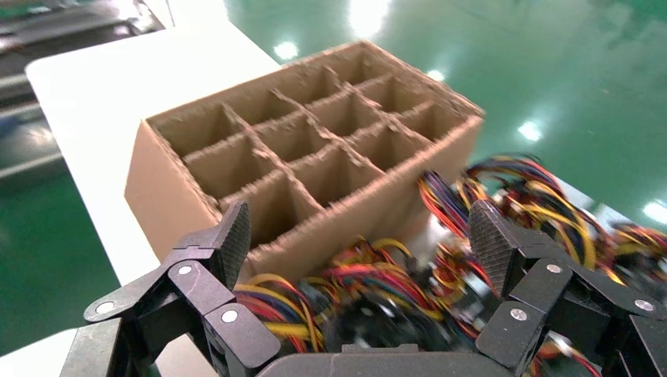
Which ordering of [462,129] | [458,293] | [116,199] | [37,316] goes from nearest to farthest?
[458,293] < [462,129] < [116,199] < [37,316]

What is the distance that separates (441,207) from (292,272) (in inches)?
7.20

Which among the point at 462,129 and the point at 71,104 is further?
the point at 71,104

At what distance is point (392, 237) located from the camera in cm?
45.4

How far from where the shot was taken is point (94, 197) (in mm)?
653

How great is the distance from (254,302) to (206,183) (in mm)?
189

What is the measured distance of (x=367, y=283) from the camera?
324 millimetres

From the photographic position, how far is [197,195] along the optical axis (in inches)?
13.15

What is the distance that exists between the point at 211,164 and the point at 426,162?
0.255 meters

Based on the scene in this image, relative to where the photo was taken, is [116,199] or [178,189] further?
[116,199]

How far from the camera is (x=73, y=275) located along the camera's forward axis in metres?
1.381

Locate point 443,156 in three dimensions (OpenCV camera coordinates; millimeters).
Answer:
(135, -45, 432)

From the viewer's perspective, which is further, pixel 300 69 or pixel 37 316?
pixel 37 316

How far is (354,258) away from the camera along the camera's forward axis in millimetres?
373

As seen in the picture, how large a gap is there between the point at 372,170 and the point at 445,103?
6.37 inches

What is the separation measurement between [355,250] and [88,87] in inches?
33.59

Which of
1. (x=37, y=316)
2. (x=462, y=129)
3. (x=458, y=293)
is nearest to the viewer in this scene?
(x=458, y=293)

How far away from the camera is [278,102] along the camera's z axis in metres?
0.488

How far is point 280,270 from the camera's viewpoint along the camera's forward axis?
330 mm

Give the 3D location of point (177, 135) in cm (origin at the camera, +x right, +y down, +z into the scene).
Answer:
(-19.8, -7.1, 42.7)

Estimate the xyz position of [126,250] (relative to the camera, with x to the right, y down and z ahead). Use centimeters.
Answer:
(-35.2, 9.9, 57.2)

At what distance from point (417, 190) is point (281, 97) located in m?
0.227

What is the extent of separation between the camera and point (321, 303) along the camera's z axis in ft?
1.001
